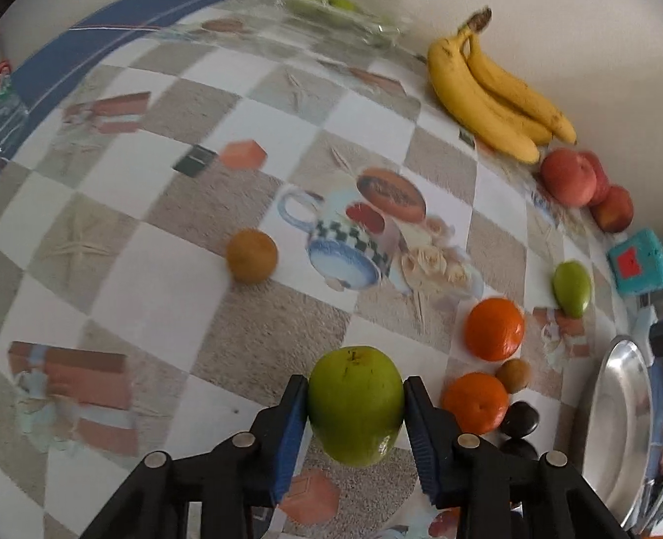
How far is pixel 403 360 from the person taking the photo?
0.16m

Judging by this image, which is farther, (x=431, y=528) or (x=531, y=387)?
(x=531, y=387)

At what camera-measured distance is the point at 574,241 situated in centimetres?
27.1

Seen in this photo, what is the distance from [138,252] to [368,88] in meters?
0.24

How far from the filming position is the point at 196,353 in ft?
0.44

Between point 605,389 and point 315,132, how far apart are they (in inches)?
15.19

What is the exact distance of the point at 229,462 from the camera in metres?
0.06

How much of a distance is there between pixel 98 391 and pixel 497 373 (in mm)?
238

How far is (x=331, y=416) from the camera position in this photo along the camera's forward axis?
0.319 feet

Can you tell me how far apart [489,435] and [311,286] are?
0.15 m

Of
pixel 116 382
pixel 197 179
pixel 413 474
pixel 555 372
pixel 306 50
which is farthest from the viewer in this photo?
pixel 306 50

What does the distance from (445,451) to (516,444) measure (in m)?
0.13

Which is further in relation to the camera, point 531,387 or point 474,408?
point 531,387

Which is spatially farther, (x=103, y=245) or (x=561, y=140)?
(x=561, y=140)

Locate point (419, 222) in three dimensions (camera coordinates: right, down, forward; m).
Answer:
(0.061, -0.034, 0.204)

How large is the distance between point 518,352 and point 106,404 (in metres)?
0.27

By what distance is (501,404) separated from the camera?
0.14 m

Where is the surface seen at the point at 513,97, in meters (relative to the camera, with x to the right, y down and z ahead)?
(0.208, -0.213, 0.269)

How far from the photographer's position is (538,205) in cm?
26.6

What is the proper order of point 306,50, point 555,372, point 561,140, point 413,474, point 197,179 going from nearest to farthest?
point 413,474 < point 197,179 < point 555,372 < point 306,50 < point 561,140

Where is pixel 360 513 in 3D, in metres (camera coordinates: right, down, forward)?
(0.013, 0.126, 0.120)

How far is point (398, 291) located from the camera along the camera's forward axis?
17.8 centimetres

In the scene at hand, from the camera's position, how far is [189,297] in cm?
14.3
